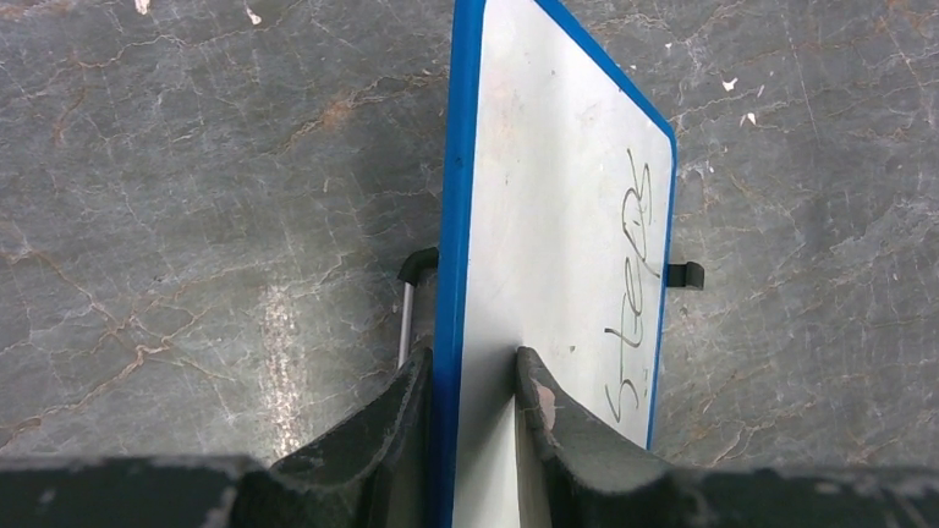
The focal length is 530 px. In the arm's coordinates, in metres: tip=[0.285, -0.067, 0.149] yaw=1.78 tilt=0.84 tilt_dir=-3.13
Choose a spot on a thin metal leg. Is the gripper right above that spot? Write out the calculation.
Thin metal leg: pixel (408, 287)
Where the gripper would land: (473, 361)
Error right in the image ≈ -0.006 m
Error up in the image ≈ 0.015 m
Image right, in the arm's axes = (cos(yaw), sin(yaw)) = (cos(1.78), sin(1.78)) = (-0.208, 0.978)
Image up, in the arm's axes = (-sin(yaw), cos(yaw)) = (-0.978, -0.208)
Move = error right × image right + error up × image up = -0.006 × (-0.208, 0.978) + 0.015 × (-0.978, -0.208) = (-0.013, -0.009) m
Target = tip + move = (0.285, -0.067) + (-0.013, -0.009) = (0.272, -0.076) m
Length of the move = √((-0.013)² + (-0.009)²) = 0.016 m
Lined up (within 0.02 m)? 0.016 < 0.02, so yes
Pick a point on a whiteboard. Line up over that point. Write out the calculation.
Whiteboard: pixel (560, 137)
Where the gripper would land: (473, 361)
Error right in the image ≈ 0.027 m
Error up in the image ≈ 0.065 m
Image right, in the arm's axes = (cos(yaw), sin(yaw)) = (cos(1.78), sin(1.78)) = (-0.208, 0.978)
Image up, in the arm's axes = (-sin(yaw), cos(yaw)) = (-0.978, -0.208)
Move = error right × image right + error up × image up = 0.027 × (-0.208, 0.978) + 0.065 × (-0.978, -0.208) = (-0.069, 0.013) m
Target = tip + move = (0.285, -0.067) + (-0.069, 0.013) = (0.216, -0.054) m
Length of the move = √((-0.069)² + 0.013²) = 0.070 m
Lined up to begin with (within 0.02 m)? 0.070 ≥ 0.02, so no
